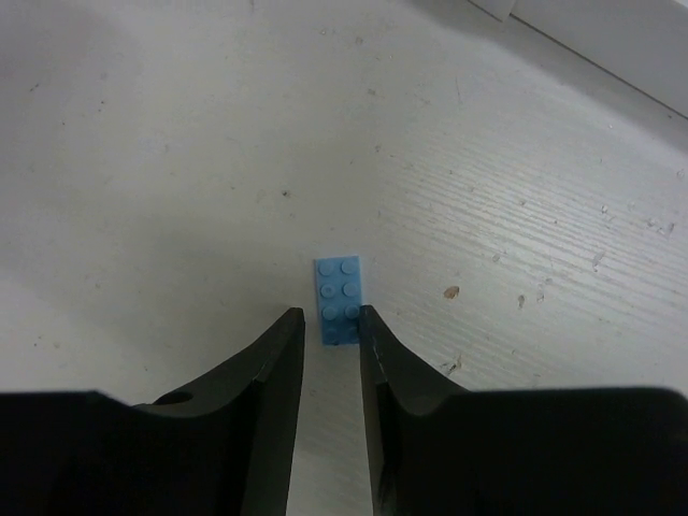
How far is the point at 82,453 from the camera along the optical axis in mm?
33

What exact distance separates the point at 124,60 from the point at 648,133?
196mm

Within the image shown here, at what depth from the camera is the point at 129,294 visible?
163mm

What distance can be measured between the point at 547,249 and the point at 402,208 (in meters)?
0.053

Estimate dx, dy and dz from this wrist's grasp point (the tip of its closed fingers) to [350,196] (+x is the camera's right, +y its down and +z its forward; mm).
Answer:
(7, -43, 7)

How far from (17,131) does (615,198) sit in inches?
9.01

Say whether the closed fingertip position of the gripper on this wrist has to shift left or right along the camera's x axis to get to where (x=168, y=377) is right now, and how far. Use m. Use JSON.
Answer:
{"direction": "left", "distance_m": 0.063}

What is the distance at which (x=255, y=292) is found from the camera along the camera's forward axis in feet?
0.522

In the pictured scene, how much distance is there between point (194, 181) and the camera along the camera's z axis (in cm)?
16.1

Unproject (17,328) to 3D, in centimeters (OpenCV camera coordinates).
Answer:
(-13.1, 2.7, 16.7)

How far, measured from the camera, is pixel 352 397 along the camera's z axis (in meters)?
0.156

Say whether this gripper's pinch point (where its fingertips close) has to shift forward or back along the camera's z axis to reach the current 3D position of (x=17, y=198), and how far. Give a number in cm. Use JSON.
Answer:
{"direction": "forward", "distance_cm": 1.9}

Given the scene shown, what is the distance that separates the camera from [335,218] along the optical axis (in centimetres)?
15.7

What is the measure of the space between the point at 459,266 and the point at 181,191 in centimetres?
10.8

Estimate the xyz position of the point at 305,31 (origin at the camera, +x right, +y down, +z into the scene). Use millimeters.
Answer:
(-15, -86, 158)

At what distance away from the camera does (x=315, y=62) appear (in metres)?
0.158

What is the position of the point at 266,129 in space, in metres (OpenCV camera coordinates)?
(-0.030, -0.049, 0.159)

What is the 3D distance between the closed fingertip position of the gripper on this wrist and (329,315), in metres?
0.006

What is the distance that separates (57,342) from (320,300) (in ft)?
0.350

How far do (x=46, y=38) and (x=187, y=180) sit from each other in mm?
82

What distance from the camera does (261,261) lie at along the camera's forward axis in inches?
6.26

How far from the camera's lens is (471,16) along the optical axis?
15.3 cm
